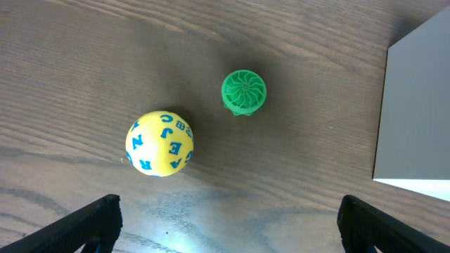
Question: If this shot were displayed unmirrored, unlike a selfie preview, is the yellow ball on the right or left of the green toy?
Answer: Left

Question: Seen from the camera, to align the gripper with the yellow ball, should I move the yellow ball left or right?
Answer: Right

